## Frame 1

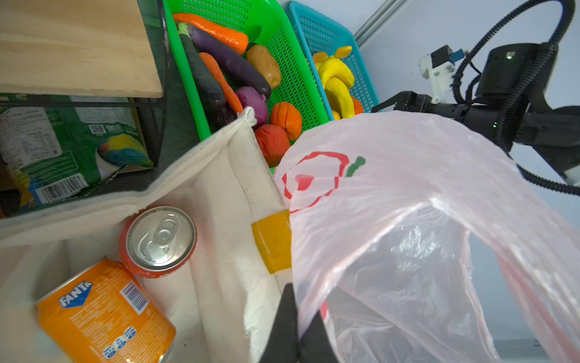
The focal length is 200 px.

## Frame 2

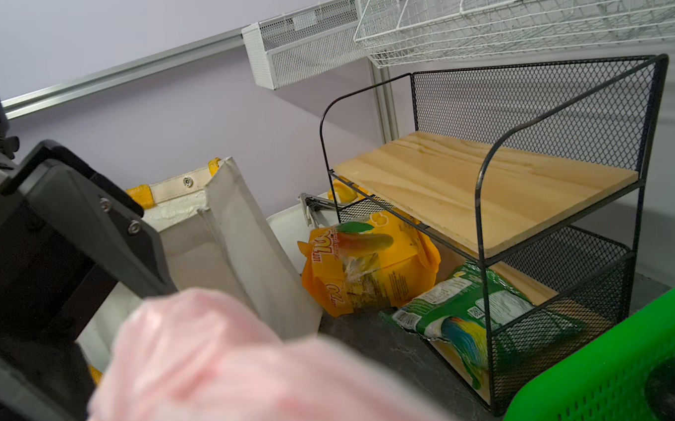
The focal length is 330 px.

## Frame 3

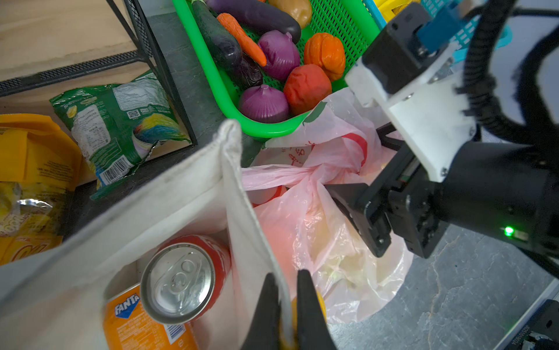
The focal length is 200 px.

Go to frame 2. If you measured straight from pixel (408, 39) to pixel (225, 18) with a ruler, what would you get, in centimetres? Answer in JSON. {"answer_cm": 39.2}
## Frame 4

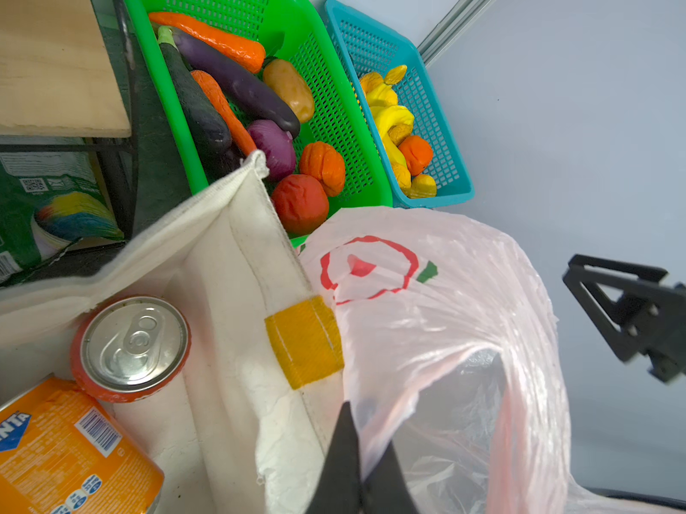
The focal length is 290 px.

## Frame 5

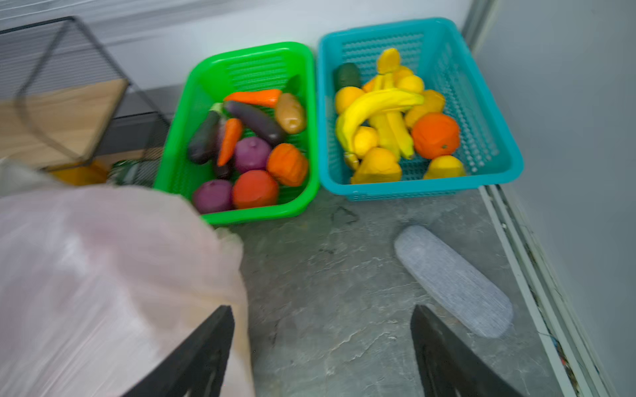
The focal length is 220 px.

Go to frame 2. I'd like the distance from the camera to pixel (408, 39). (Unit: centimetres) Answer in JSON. {"answer_cm": 45.3}
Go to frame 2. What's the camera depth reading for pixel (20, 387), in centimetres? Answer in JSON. {"answer_cm": 10.2}
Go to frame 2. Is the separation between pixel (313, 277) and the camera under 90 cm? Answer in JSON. {"answer": true}
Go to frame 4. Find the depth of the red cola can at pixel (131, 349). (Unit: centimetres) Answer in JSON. {"answer_cm": 18.6}
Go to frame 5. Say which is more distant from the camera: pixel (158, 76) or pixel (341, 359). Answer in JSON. {"answer": "pixel (158, 76)"}
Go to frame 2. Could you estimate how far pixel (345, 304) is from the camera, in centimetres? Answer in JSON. {"answer_cm": 44.2}
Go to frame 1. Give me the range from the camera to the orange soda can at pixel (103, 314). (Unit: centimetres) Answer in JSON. {"answer_cm": 18.2}
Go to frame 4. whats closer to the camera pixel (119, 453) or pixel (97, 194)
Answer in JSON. {"answer": "pixel (119, 453)"}
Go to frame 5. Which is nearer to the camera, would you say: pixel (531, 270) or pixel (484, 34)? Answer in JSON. {"answer": "pixel (531, 270)"}
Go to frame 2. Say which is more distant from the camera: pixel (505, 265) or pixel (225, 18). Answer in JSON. {"answer": "pixel (225, 18)"}
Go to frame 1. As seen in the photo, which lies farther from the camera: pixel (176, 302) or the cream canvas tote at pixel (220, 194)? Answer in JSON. {"answer": "pixel (176, 302)"}
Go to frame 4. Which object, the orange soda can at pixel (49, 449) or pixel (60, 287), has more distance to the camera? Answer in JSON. {"answer": "orange soda can at pixel (49, 449)"}
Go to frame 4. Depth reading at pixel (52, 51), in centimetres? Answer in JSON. {"answer_cm": 15.9}
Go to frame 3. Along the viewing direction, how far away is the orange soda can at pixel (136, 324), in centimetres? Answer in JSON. {"answer_cm": 17.2}
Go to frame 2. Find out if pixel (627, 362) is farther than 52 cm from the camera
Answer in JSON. {"answer": false}
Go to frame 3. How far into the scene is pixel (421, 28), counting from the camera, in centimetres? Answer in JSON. {"answer_cm": 10.2}
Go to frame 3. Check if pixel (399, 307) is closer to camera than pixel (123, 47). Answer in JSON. {"answer": false}
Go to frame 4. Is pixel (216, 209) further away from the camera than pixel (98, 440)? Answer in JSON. {"answer": false}
